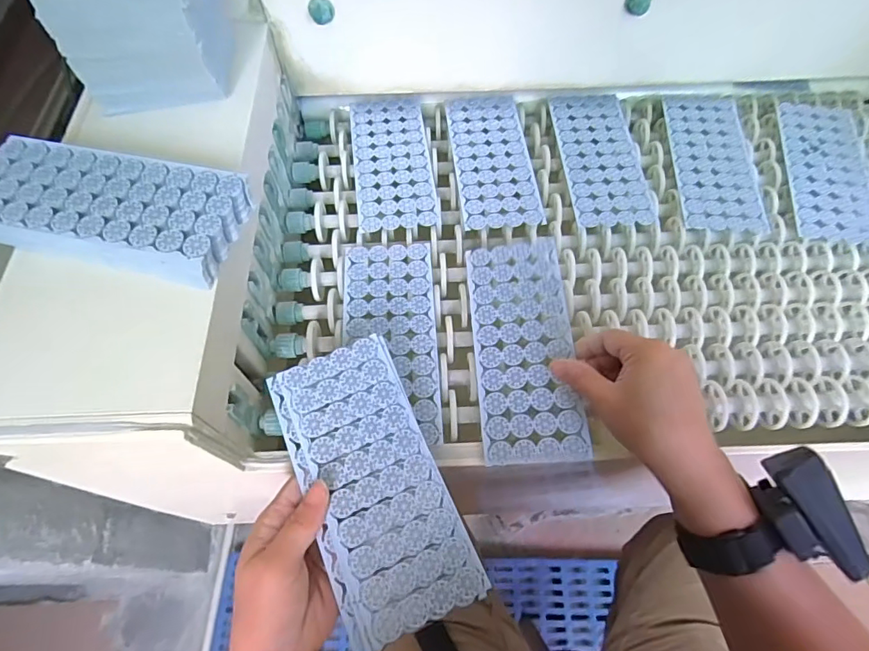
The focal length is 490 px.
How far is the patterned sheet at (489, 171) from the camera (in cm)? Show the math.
Edges: (484, 98), (505, 227)
Real size ≈ 13.8 cm
Size in pixels = √((505 - 484)² + (227 - 98)²) = 131 px
Distance from the camera = focal length · real size / size in pixels = 490 · 13.8 / 131 = 51.6 cm
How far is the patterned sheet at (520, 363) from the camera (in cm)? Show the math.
Edges: (501, 244), (540, 462)
Real size ≈ 18.3 cm
Size in pixels = √((540 - 501)² + (462 - 244)²) = 221 px
Distance from the camera = focal length · real size / size in pixels = 490 · 18.3 / 221 = 40.6 cm
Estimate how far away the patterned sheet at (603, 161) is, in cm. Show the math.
Edges: (593, 95), (626, 226)
Real size ≈ 14.2 cm
Size in pixels = √((626 - 593)² + (226 - 95)²) = 135 px
Distance from the camera = focal length · real size / size in pixels = 490 · 14.2 / 135 = 51.5 cm
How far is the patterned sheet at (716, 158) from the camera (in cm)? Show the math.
Edges: (704, 97), (730, 231)
Real size ≈ 14.2 cm
Size in pixels = √((730 - 704)² + (231 - 97)²) = 136 px
Distance from the camera = focal length · real size / size in pixels = 490 · 14.2 / 136 = 51.2 cm
